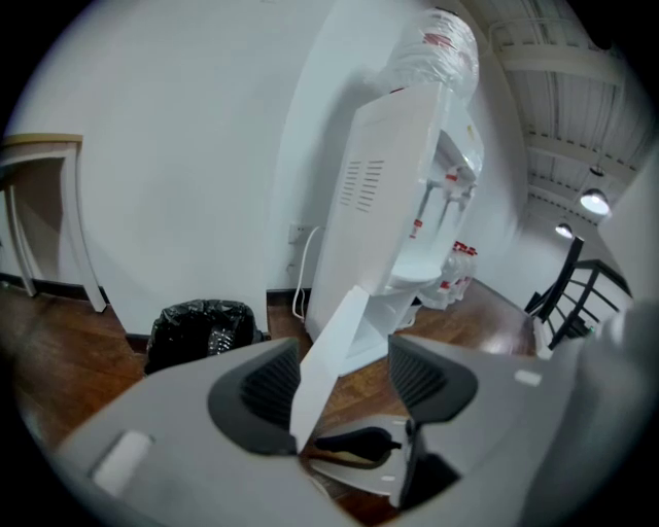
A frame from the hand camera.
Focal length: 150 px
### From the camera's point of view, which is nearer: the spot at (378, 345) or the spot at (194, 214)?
the spot at (194, 214)

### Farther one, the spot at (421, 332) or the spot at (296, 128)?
the spot at (421, 332)

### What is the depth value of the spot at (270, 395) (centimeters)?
7.2 cm

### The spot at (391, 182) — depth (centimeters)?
25.9 cm

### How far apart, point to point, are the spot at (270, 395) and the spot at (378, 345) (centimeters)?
61.7 cm

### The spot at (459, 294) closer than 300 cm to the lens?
yep

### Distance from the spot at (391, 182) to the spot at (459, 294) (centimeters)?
151.2 cm

